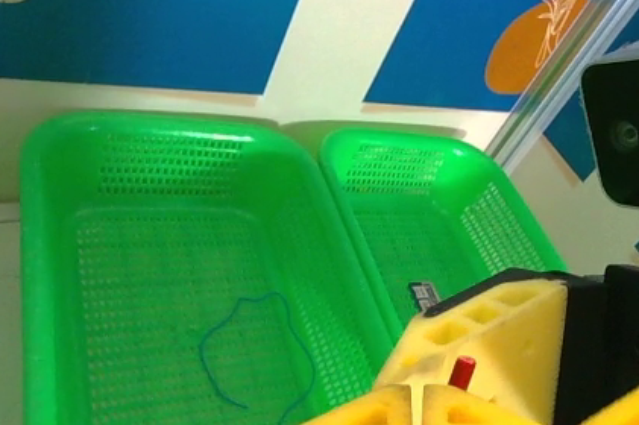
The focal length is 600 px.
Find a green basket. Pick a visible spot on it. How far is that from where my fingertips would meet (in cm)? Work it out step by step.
Where the fingertips would meet: at (419, 418), depth ~ 9.4 cm
Green basket: at (160, 220), depth ~ 60.3 cm
Ahead = object depth - fingertip depth = 60.3 - 9.4 = 50.9 cm
Right of the fingertips ~ -25.4 cm
Down from the fingertips ~ -1.0 cm
Straight-line distance = sqrt(ahead**2 + right**2 + down**2) = sqrt(50.9**2 + (-25.4)**2 + (-1.0)**2) = 56.9 cm
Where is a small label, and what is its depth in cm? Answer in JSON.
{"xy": [424, 289], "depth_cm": 70.3}
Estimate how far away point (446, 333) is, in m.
0.151
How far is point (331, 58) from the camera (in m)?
0.625
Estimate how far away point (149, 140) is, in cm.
56.4
